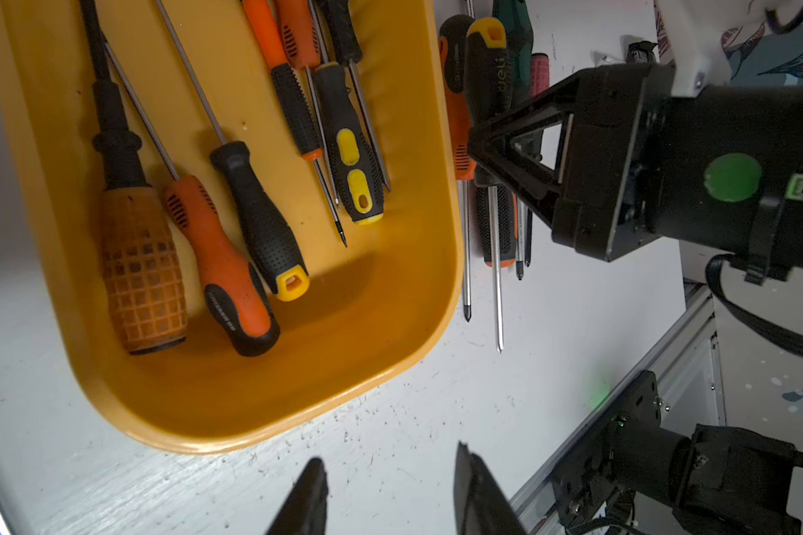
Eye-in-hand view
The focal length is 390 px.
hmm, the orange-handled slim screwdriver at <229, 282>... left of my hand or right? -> I'm going with left.
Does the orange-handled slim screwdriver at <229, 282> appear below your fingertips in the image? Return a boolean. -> False.
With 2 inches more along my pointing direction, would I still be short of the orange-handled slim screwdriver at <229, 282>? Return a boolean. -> true
